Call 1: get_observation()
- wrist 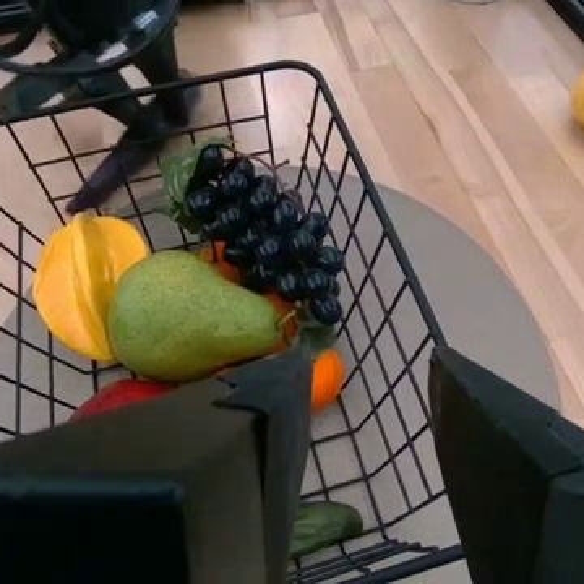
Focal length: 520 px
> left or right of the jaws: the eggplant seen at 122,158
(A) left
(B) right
(A) left
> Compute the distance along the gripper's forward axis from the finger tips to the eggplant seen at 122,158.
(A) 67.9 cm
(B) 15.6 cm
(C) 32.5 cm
(C) 32.5 cm
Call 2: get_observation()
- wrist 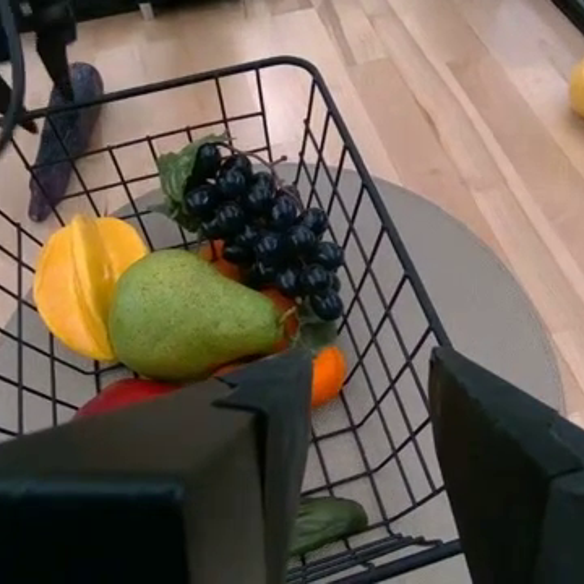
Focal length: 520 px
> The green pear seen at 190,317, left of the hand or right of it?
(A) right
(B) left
(B) left
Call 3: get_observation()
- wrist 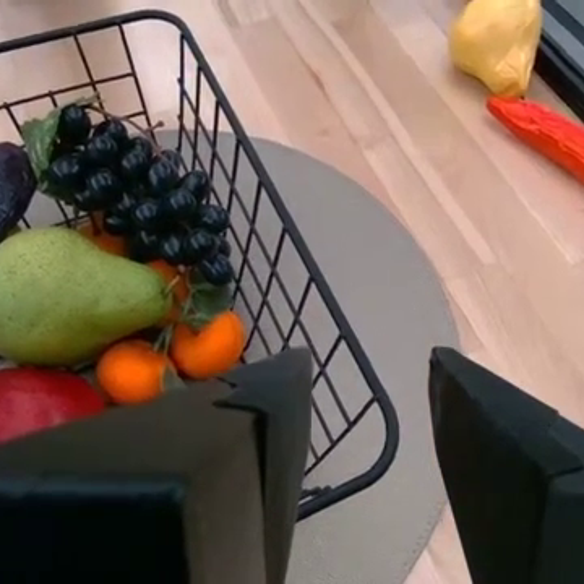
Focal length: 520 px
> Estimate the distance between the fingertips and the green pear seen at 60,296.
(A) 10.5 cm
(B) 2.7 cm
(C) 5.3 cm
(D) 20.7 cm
(D) 20.7 cm
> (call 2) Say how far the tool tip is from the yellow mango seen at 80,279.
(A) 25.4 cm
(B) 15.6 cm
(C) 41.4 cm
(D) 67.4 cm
(A) 25.4 cm
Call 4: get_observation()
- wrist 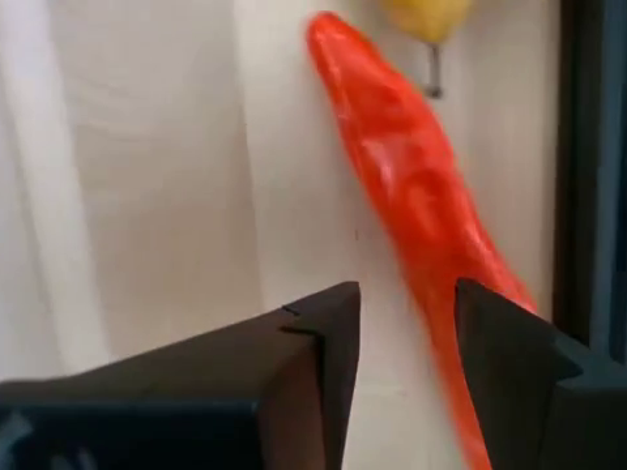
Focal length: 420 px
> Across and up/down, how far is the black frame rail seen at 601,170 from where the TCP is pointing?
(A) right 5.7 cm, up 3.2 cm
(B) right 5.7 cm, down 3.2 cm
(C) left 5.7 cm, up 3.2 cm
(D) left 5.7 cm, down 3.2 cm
(A) right 5.7 cm, up 3.2 cm
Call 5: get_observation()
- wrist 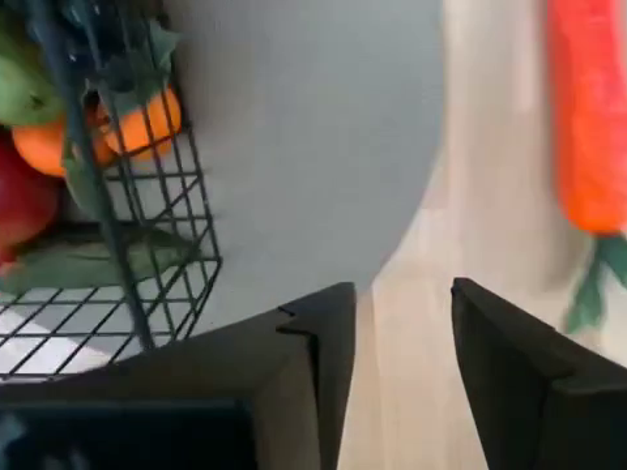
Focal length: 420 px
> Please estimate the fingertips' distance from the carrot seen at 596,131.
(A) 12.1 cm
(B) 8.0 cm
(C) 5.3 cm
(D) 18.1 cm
(A) 12.1 cm
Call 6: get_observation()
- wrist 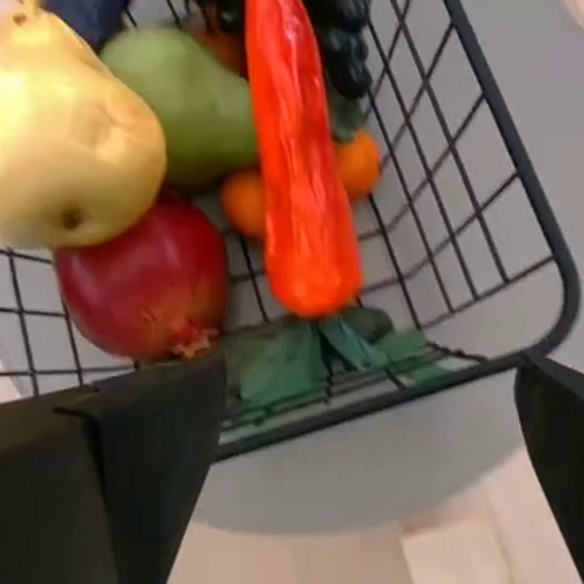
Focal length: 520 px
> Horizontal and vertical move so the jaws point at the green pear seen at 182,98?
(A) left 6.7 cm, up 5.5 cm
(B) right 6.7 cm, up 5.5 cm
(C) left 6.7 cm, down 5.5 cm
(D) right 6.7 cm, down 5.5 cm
(A) left 6.7 cm, up 5.5 cm
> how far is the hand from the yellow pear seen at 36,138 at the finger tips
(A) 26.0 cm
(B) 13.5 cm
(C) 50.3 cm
(B) 13.5 cm
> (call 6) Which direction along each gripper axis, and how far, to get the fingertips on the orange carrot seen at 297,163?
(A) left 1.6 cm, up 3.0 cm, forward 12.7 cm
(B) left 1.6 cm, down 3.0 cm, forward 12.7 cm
(A) left 1.6 cm, up 3.0 cm, forward 12.7 cm
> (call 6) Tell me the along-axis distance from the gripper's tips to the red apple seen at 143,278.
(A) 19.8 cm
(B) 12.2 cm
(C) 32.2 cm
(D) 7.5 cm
(B) 12.2 cm
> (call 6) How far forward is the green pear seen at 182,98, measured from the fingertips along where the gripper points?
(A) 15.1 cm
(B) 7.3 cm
(A) 15.1 cm
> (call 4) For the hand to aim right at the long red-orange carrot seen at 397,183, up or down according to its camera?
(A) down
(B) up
(B) up
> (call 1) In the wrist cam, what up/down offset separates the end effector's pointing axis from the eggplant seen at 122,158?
Up 1.1 cm
